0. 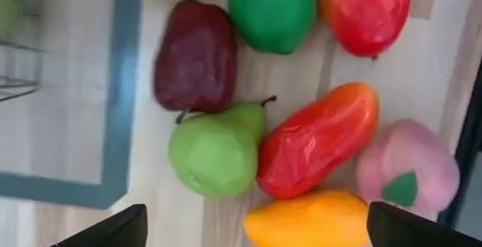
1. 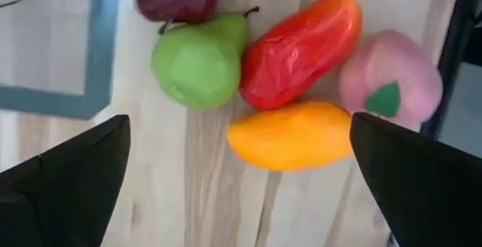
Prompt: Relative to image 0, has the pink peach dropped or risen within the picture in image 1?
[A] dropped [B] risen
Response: B

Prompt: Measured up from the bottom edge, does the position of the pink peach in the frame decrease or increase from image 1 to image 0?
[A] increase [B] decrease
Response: B

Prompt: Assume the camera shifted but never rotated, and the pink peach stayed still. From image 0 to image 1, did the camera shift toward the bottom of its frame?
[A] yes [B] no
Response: A

